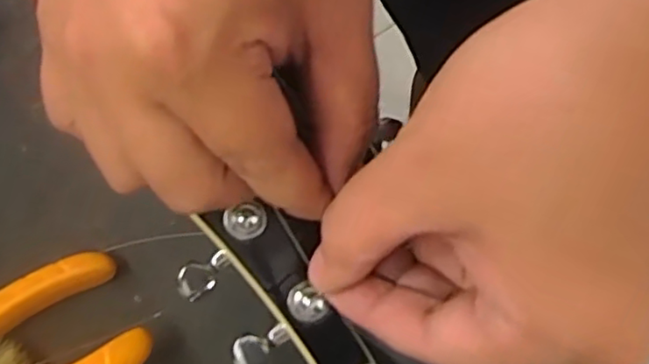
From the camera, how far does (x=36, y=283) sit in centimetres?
25.8

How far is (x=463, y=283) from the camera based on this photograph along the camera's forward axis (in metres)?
0.20

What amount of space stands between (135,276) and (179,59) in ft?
0.56

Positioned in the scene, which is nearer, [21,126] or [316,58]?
[316,58]

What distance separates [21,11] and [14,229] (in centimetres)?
11.7

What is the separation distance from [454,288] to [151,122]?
0.10 m

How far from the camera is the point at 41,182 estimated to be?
0.29m

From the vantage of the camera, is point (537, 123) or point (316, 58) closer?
point (537, 123)

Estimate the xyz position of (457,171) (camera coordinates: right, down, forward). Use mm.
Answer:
(29, -2, 149)

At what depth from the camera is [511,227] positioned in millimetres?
141

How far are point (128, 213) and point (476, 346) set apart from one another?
18.3cm

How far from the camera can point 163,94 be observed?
0.482 feet

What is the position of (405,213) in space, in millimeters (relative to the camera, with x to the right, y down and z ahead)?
(20, 8, 164)

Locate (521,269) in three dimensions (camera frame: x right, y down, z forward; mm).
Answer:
(41, 19, 140)

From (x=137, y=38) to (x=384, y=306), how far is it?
0.10m

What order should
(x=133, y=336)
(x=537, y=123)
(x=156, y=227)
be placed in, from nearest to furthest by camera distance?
(x=537, y=123), (x=133, y=336), (x=156, y=227)

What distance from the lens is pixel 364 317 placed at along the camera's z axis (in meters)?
0.19

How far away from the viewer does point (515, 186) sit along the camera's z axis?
0.14 meters

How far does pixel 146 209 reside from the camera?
287 mm

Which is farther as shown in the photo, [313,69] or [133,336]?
[133,336]

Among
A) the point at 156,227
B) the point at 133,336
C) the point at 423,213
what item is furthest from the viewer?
the point at 156,227

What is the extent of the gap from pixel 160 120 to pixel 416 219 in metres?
0.07

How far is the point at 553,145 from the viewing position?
0.14m
